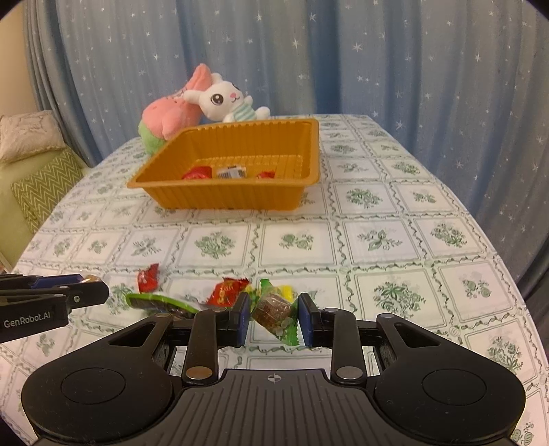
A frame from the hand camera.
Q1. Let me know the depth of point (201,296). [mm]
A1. About 249 millimeters.

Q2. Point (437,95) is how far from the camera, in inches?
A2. The camera is 22.6 inches from point (437,95).

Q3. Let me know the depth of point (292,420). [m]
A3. Close to 0.042 meters.

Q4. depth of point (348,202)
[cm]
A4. It's roughly 34.5 centimeters from the lens.

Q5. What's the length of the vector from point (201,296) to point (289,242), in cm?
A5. That's roughly 11.6 centimeters.

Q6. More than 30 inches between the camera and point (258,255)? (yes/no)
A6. No.

